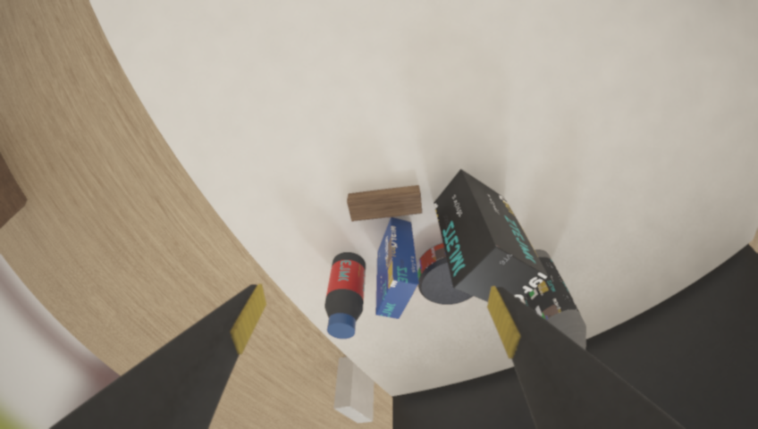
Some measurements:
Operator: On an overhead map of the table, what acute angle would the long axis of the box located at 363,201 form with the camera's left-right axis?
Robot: 8°
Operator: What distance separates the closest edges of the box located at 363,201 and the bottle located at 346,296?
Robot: 5.8 centimeters
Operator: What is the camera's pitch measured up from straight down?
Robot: 34°
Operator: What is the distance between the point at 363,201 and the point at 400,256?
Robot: 6.8 centimeters
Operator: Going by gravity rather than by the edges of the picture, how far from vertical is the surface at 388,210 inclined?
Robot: 90°
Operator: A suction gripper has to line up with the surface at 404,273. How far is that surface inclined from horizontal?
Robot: 90°
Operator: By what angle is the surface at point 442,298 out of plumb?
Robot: 90°
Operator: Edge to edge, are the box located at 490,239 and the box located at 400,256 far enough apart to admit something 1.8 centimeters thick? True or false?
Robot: True
